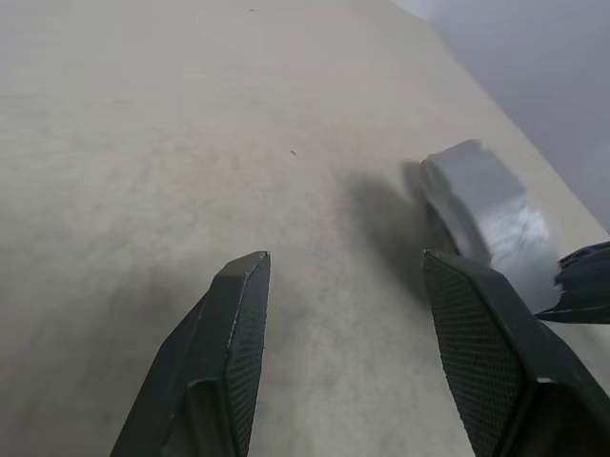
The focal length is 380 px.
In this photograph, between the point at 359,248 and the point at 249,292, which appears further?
the point at 359,248

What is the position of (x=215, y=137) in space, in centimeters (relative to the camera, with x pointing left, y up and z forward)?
(4.4, 4.7, 18.6)

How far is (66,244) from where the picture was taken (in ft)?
0.390

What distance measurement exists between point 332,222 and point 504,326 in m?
0.131

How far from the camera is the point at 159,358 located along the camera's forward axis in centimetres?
6.5

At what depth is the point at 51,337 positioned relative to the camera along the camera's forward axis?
0.101 m

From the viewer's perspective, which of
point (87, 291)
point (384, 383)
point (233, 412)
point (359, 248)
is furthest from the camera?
point (359, 248)

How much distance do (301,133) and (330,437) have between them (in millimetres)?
167

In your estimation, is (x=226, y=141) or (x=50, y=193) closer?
(x=50, y=193)

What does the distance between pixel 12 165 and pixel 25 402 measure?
0.264 ft

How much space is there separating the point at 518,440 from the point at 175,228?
0.404 ft

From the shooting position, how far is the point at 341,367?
0.466 feet

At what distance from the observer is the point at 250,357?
0.076 meters

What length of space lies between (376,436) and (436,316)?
0.061 meters

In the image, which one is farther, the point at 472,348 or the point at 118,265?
the point at 118,265

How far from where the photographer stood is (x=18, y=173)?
0.125 meters

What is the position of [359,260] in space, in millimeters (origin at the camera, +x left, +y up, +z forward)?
(-27, -14, 185)

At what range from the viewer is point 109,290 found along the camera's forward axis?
11.7 cm

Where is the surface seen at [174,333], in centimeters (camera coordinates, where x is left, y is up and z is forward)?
(2.4, -1.9, 6.9)

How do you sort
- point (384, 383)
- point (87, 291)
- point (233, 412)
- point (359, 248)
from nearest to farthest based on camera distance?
point (233, 412), point (87, 291), point (384, 383), point (359, 248)

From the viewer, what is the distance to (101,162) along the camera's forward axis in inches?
5.70

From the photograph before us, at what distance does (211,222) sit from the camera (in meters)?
0.153

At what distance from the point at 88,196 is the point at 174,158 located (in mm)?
42
